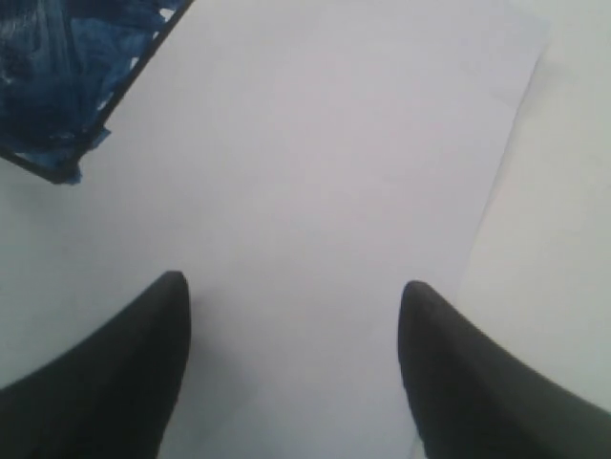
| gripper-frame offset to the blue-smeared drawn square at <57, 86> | Left 73 millimetres, up 56 millimetres and forward 45 millimetres. |
